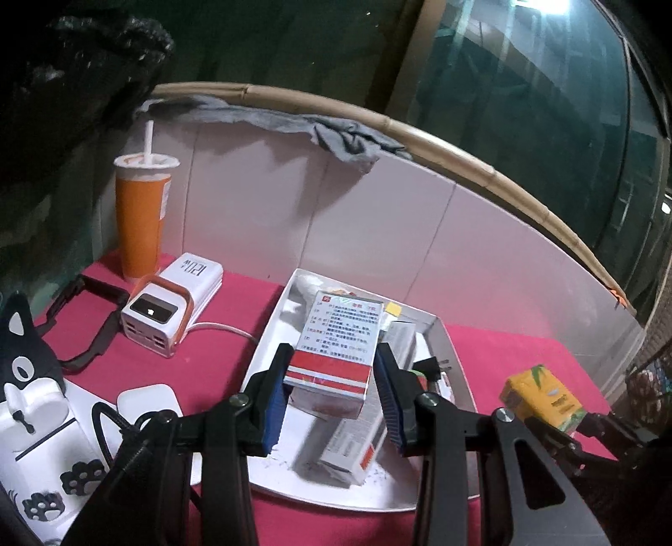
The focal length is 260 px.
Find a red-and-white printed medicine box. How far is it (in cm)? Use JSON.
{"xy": [327, 374], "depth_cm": 9.3}
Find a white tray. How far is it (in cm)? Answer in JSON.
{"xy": [290, 473], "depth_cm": 16.9}
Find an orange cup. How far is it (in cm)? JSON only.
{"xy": [143, 185], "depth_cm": 21.7}
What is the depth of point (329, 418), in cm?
22.8
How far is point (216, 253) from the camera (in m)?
0.378
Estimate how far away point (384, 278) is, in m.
0.423
